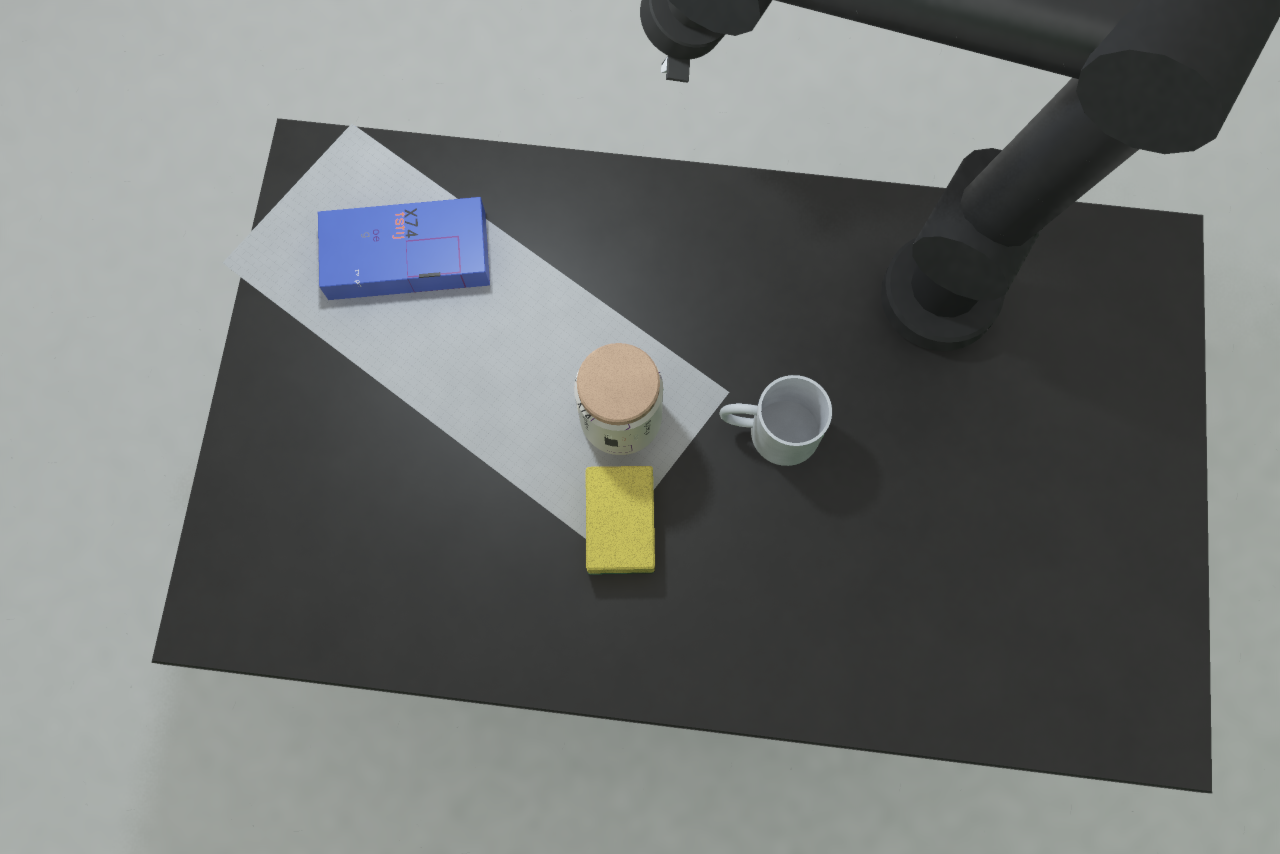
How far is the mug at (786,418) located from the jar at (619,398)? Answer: 0.21 metres
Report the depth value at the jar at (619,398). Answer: 1.11 metres
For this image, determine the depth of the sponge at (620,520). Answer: 1.17 metres
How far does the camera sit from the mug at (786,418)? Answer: 1.23 metres
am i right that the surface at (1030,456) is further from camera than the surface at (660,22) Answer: yes
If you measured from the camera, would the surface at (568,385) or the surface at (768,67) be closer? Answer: the surface at (568,385)
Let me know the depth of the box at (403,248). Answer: 1.25 metres
